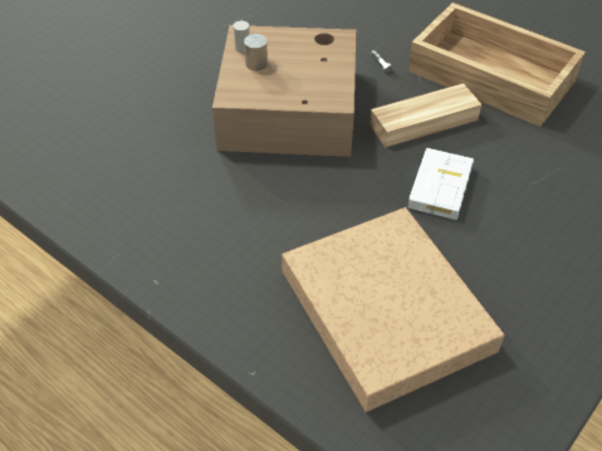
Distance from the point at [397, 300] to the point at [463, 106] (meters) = 0.25
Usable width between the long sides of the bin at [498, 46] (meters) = 0.07
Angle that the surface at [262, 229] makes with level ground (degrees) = 0
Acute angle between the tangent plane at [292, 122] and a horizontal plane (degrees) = 90
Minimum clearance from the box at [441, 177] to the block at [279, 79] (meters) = 0.07
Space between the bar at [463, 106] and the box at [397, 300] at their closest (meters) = 0.10
